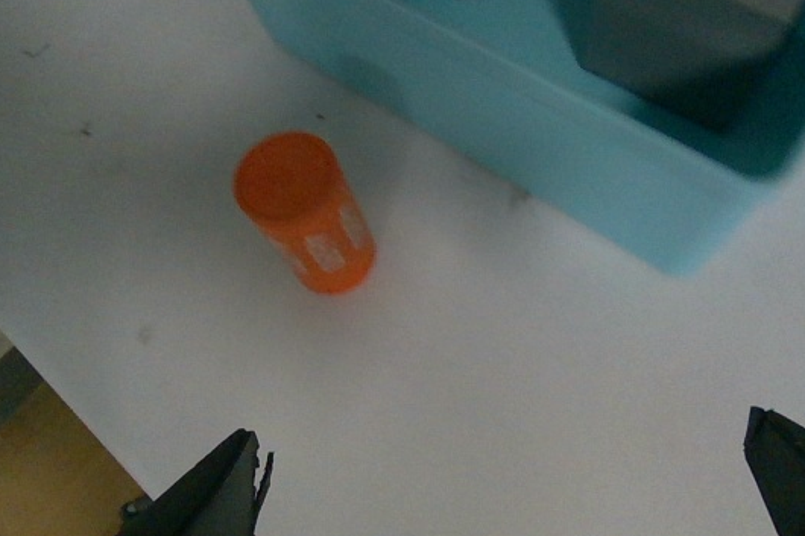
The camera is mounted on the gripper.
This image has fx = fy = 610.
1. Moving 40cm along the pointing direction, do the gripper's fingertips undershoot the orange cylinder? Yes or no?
No
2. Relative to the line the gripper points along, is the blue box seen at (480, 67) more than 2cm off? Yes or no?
Yes
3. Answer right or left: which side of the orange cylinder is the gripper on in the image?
Right
